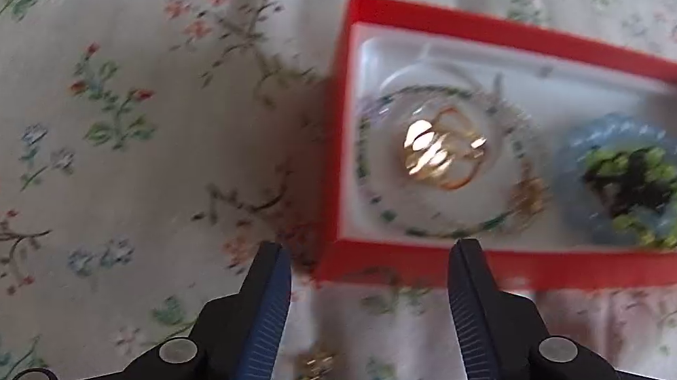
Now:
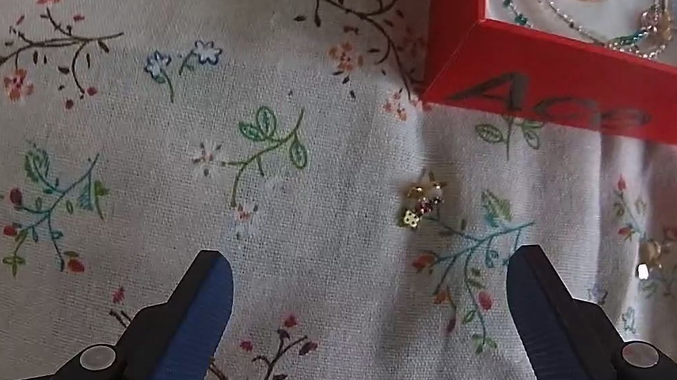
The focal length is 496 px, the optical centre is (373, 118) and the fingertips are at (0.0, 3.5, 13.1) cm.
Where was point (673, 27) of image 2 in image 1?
[546, 195]
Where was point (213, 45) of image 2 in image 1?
[126, 244]
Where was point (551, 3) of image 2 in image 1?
[419, 196]
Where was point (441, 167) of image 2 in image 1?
[330, 340]
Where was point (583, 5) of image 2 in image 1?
[451, 193]
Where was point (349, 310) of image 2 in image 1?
out of view
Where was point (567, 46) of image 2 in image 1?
[426, 248]
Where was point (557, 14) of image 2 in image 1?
[425, 206]
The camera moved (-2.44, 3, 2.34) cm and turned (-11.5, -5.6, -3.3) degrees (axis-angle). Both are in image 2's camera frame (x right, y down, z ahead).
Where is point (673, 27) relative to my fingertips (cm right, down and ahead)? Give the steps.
Match in image 1: (546, 195)
Lens distortion: too large to triangulate
Depth ≈ 15.3 cm
Right of the camera ≈ 10.8 cm
Down from the camera ≈ -3.3 cm
From the fingertips = (right, down, depth) - fingertips = (10.8, -3.3, 15.3) - (0.0, 3.5, 13.1) = (10.8, -6.8, 2.2) cm
Between the fingers? no
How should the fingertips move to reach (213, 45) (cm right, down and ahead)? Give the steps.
Match in image 1: (126, 244)
Lens distortion: too large to triangulate
Depth ≈ 15.2 cm
Right of the camera ≈ -5.1 cm
Down from the camera ≈ -2.3 cm
From the fingertips = (right, down, depth) - fingertips = (-5.1, -2.3, 15.2) - (0.0, 3.5, 13.1) = (-5.1, -5.8, 2.1) cm
Between the fingers? no
